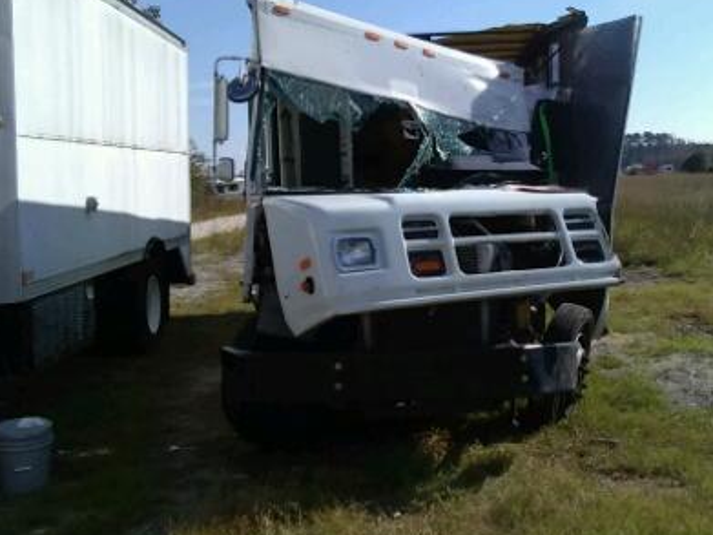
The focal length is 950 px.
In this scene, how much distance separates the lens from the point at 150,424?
6.59m

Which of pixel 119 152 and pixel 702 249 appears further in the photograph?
pixel 702 249

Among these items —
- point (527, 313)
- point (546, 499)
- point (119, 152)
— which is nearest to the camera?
point (546, 499)

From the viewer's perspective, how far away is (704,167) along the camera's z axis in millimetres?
52110

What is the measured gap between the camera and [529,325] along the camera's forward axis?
17.9 ft

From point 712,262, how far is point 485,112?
8983 millimetres

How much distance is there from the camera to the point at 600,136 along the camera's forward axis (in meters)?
7.69

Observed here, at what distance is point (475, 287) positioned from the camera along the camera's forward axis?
15.8ft

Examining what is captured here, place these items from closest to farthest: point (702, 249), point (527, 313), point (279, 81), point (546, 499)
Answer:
point (546, 499) < point (527, 313) < point (279, 81) < point (702, 249)

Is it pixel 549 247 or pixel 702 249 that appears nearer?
pixel 549 247

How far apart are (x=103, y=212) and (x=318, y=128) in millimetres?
1956

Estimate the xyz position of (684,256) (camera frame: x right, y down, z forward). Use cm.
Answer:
(552, -19, 1568)

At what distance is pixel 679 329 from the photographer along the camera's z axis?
9.42 m

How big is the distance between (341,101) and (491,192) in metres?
1.70

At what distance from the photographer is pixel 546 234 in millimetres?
5271

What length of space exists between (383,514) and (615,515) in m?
1.11

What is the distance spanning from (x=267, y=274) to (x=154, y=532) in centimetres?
158

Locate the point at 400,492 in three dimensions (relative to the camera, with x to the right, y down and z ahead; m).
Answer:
(0.23, 1.17, 4.92)

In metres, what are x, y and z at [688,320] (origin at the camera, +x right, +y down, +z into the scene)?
(3.55, 0.56, 9.94)

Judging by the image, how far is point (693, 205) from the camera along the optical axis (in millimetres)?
19354

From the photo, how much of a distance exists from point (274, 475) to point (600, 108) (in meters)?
4.26

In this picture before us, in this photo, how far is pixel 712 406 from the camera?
6.33 meters
